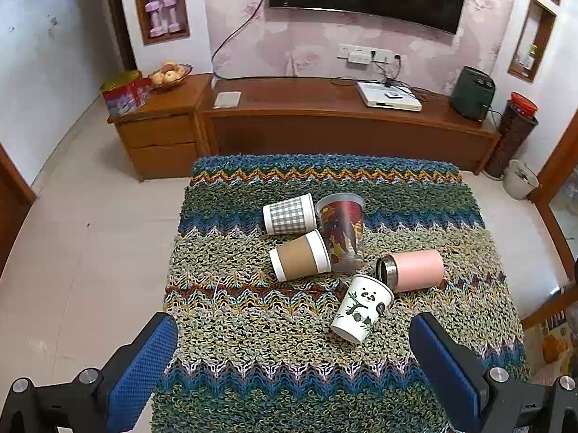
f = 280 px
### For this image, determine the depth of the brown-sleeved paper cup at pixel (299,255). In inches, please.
16.6 inches.

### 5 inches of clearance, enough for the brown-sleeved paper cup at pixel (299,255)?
Yes.

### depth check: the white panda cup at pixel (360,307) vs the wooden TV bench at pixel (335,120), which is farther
The wooden TV bench.

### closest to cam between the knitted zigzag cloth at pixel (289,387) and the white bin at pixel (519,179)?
The knitted zigzag cloth.

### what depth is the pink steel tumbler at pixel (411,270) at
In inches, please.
16.1 inches.

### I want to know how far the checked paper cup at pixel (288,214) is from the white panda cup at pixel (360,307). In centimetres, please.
19.4 centimetres.

